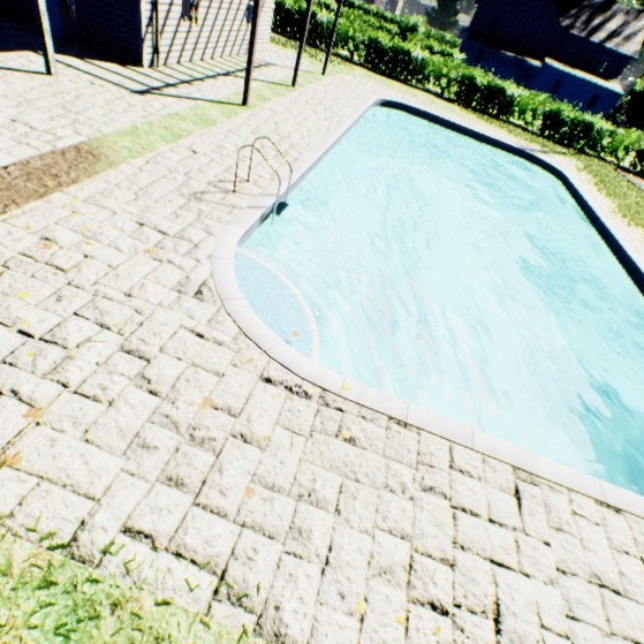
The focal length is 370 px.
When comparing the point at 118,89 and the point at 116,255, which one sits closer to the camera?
the point at 116,255

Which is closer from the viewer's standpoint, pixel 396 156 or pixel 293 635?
pixel 293 635

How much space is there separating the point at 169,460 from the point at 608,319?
12.9 metres

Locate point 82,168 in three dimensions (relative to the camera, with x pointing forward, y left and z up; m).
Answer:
(6.39, 4.08, 2.59)

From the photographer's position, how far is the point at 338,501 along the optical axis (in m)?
3.38

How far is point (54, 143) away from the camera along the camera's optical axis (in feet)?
22.1

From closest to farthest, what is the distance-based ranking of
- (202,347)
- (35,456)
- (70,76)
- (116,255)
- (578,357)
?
1. (35,456)
2. (202,347)
3. (116,255)
4. (70,76)
5. (578,357)

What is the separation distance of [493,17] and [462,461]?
6494 cm

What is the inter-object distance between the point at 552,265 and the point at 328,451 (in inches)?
625

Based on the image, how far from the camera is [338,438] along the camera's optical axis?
3.89 metres

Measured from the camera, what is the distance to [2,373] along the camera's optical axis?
133 inches

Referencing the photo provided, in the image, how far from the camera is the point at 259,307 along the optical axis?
5211 millimetres

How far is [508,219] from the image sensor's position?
67.4ft

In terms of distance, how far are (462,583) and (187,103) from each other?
11960 millimetres

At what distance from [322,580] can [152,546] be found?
1348 millimetres

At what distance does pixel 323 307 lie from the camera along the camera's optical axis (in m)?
6.21

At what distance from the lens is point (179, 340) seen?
4255mm

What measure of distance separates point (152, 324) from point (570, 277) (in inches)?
596

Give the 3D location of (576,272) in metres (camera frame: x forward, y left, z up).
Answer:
(13.90, -9.47, 1.81)

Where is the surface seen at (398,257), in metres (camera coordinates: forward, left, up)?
(12.47, -2.54, 2.13)

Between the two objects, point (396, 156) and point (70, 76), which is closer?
point (70, 76)

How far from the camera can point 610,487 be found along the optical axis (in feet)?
14.4

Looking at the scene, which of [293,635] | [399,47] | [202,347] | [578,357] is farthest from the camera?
[399,47]
